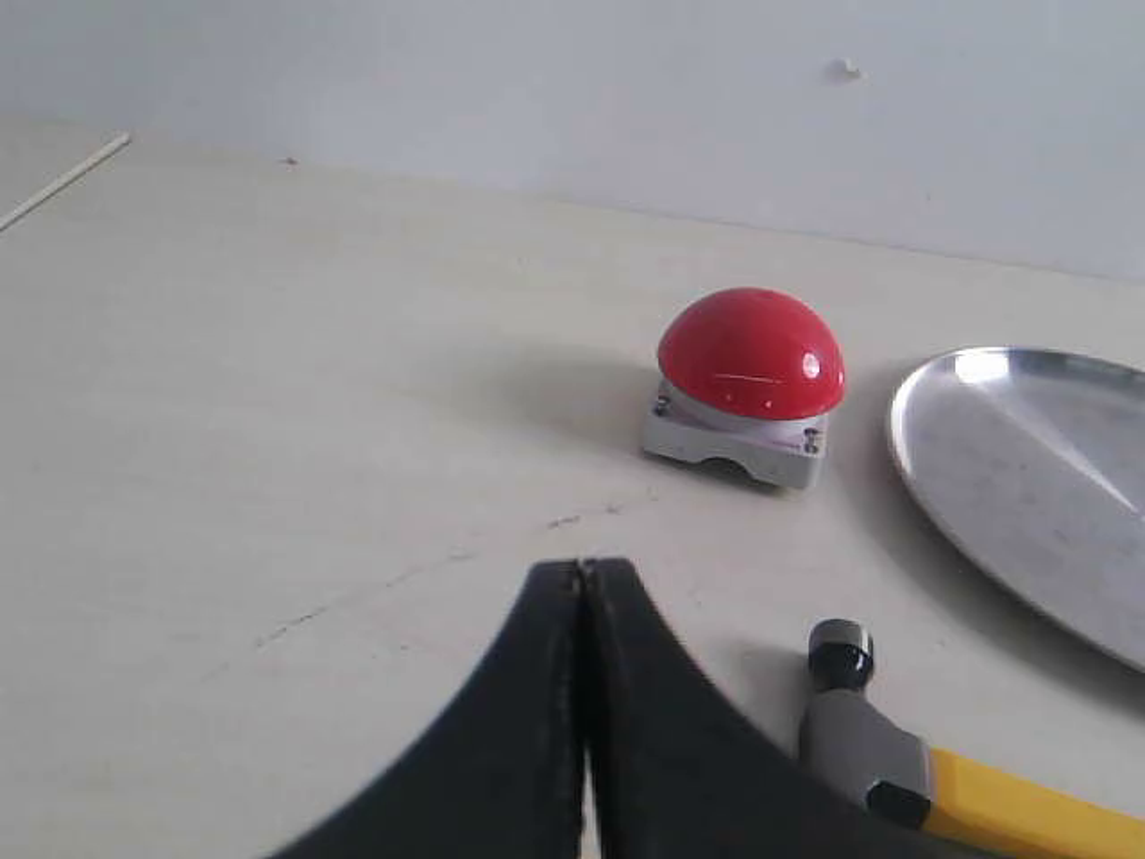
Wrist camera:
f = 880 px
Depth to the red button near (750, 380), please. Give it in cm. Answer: Roughly 40.7 cm
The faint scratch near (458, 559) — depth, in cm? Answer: Roughly 36.4 cm
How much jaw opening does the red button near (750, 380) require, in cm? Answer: Roughly 8.8 cm
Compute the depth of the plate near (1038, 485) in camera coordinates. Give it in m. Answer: Roughly 0.455 m
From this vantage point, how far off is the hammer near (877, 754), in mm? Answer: Roughly 279 mm
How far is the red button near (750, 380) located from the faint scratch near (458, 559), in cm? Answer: Roughly 15.6 cm
